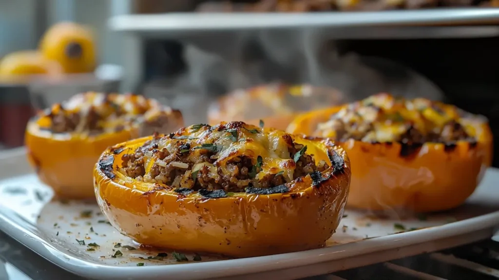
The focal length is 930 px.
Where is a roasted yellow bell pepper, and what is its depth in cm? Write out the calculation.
Location: (220, 195)
Endpoints: (96, 188), (347, 193)
Span in pixels = √((347 − 96)² + (193 − 188)²) = 251 px
True span ≈ 10.9 cm
Depth = focal length × true span / span in pixels = 930 × 10.9 / 251 = 40.4 cm
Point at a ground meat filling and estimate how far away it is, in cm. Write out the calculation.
Location: (206, 170)
Endpoints: (122, 166), (326, 169)
Span in pixels = √((326 − 122)² + (169 − 166)²) = 204 px
True span ≈ 9.0 cm
Depth = focal length × true span / span in pixels = 930 × 9.0 / 204 = 41.0 cm
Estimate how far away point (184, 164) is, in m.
0.409
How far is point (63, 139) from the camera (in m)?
0.513
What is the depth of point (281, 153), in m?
0.414
